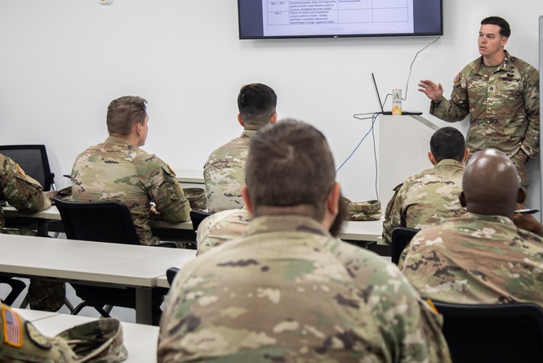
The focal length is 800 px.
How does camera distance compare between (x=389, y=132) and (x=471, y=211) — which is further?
(x=389, y=132)

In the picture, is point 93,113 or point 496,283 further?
point 93,113

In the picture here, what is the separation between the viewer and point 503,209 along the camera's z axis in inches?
87.3

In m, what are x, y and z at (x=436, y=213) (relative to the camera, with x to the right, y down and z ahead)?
(0.70, 0.14, 3.39)

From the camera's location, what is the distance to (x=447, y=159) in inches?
142

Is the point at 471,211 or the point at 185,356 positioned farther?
the point at 471,211

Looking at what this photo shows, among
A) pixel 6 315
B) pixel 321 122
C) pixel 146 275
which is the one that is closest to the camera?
pixel 6 315

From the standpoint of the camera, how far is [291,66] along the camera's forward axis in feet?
22.1

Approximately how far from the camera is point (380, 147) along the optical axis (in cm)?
554

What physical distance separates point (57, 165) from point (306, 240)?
22.4 feet

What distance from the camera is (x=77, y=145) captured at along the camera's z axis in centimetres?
771

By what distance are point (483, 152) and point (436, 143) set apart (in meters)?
1.33

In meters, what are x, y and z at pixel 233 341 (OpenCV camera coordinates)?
(-0.06, 0.25, 1.28)

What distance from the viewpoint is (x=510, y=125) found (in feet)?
19.0

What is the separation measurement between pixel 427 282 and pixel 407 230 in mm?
894

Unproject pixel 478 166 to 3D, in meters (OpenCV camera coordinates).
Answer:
(0.59, -0.04, 2.25)

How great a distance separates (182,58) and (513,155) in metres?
3.05

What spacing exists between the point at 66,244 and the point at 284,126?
7.59 feet

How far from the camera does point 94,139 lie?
7644mm

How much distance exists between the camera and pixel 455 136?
3629 millimetres

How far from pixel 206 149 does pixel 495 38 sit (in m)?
2.70

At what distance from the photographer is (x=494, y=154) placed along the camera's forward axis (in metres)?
2.28

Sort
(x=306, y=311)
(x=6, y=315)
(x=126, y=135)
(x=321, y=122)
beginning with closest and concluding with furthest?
1. (x=306, y=311)
2. (x=6, y=315)
3. (x=126, y=135)
4. (x=321, y=122)
